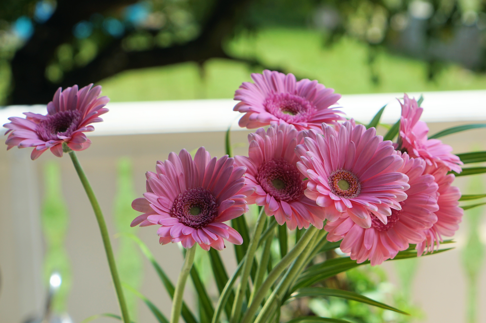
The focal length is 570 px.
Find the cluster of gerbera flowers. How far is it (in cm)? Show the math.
Position in the image: (286, 172)
Opposite edges: (7, 131), (459, 193)
Size in pixels = √((459 - 7)² + (193 - 131)²) = 456 px
Actual size ≈ 34.8 cm
Depth = focal length × actual size / size in pixels = 570 × 34.8 / 456 = 43.5 cm
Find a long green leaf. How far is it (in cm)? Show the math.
Position in the image: (341, 267)
Opposite edges: (293, 286), (451, 248)
Size in pixels = √((451 - 293)² + (286 - 248)²) = 163 px
Actual size ≈ 15.5 cm
Depth = focal length × actual size / size in pixels = 570 × 15.5 / 163 = 54.2 cm
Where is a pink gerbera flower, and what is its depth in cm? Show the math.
Position in the image: (194, 199)
Opposite edges: (133, 207), (252, 192)
Size in pixels = √((252 - 133)² + (207 - 192)²) = 120 px
Actual size ≈ 8.9 cm
Depth = focal length × actual size / size in pixels = 570 × 8.9 / 120 = 42.3 cm
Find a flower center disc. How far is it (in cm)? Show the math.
Position in the image: (281, 180)
Opposite edges: (259, 166), (302, 193)
Size in pixels = √((302 - 259)² + (193 - 166)²) = 51 px
Actual size ≈ 3.9 cm
Depth = focal length × actual size / size in pixels = 570 × 3.9 / 51 = 43.6 cm
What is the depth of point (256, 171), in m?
0.44
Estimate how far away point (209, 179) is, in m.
0.43
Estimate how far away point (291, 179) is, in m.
0.44
